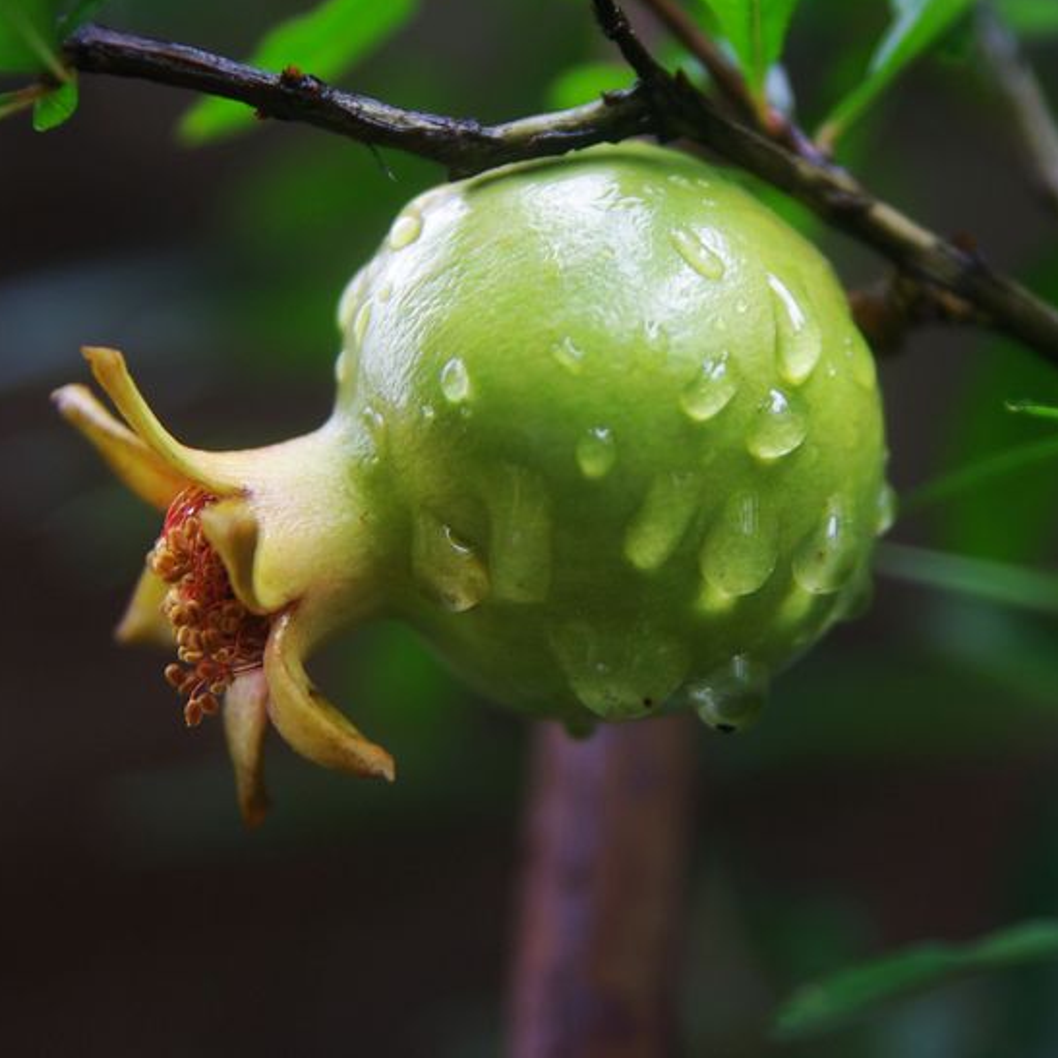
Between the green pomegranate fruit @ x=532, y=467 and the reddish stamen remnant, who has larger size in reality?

green pomegranate fruit

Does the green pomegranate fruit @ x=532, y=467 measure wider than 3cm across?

Yes

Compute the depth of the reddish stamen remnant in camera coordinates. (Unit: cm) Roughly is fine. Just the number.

19

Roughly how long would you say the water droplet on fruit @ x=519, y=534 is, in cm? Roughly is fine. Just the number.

1

